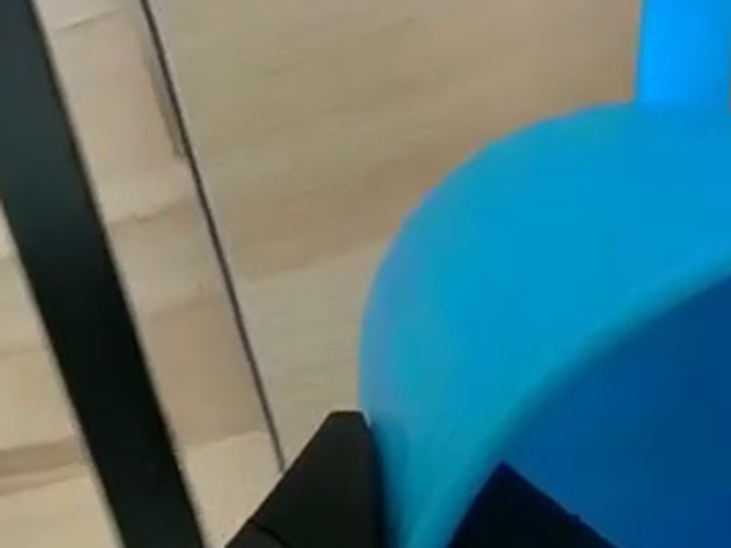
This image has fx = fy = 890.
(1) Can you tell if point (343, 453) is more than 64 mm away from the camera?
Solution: yes
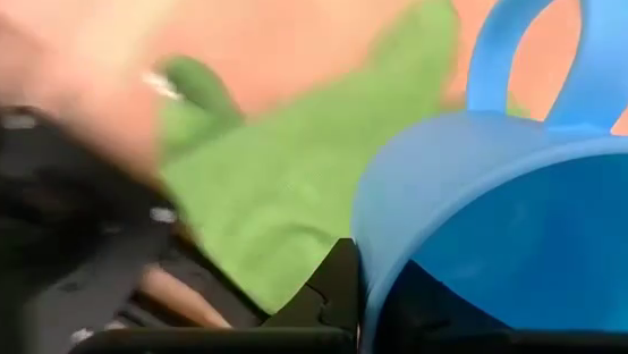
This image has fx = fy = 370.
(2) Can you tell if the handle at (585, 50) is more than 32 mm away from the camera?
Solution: yes
